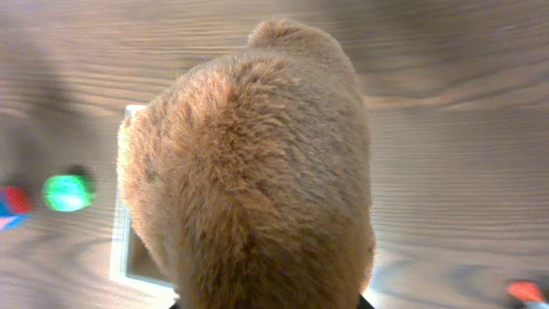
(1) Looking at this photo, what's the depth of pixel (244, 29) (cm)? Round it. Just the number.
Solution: 36
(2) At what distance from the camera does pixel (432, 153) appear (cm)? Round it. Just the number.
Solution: 33
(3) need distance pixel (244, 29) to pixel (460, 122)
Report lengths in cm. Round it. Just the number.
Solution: 29
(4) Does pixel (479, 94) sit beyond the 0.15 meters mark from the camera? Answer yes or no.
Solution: yes
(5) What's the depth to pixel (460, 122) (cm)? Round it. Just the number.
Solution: 32
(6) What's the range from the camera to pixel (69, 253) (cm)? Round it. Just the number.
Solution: 42
